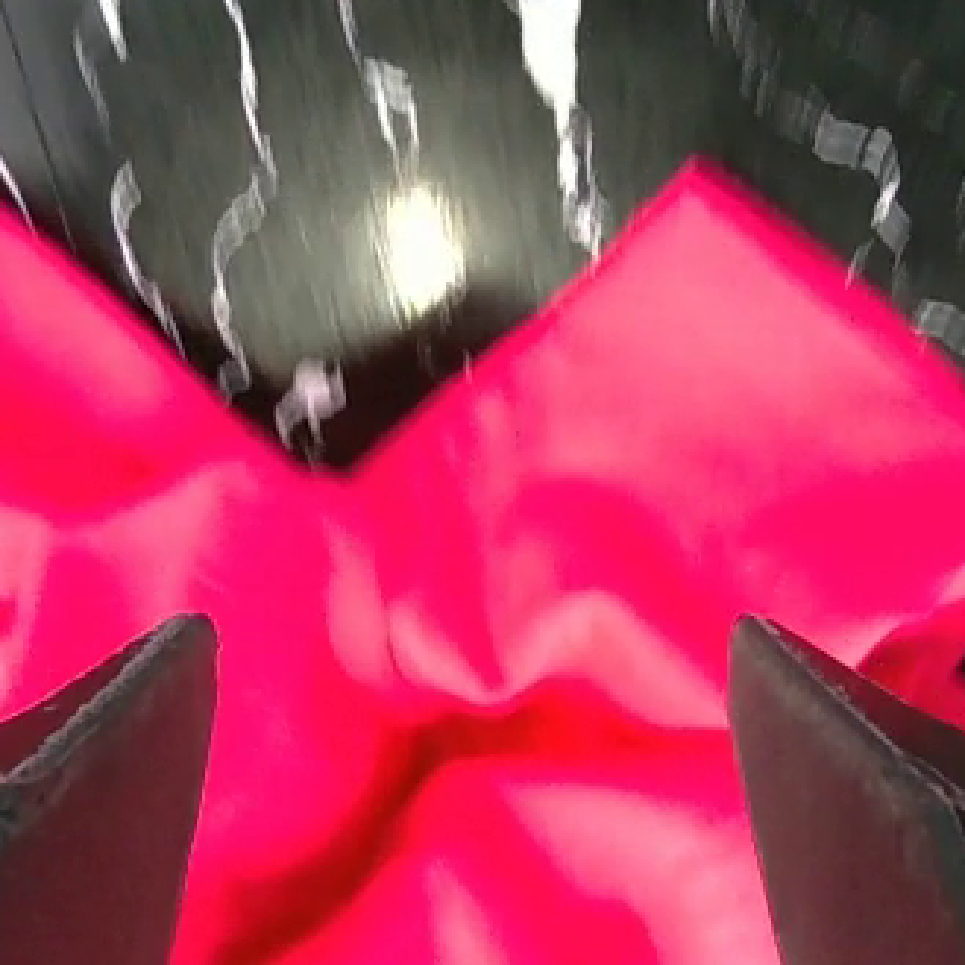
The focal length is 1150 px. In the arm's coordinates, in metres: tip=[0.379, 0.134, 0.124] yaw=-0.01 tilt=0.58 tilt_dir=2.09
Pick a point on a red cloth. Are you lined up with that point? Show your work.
Red cloth: pixel (473, 948)
Going straight down, the gripper lands at: (627, 407)
Error right in the picture ≈ -0.010 m
Error up in the picture ≈ -0.081 m
Picture right, in the arm's axes = (cos(yaw), sin(yaw)) = (cos(-0.01), sin(-0.01)) = (1.000, -0.010)
Picture up, in the arm's axes = (-sin(yaw), cos(yaw)) = (0.010, 1.000)
Move = error right × picture right + error up × picture up = -0.010 × (1.000, -0.010) + (-0.081) × (0.010, 1.000) = (-0.011, -0.081) m
New position = tip + move = (0.379, 0.134) + (-0.011, -0.081) = (0.368, 0.053) m
Length of the move = √((-0.011)² + (-0.081)²) = 0.082 m
Lined up (within 0.02 m)? 0.082 ≥ 0.02, so no
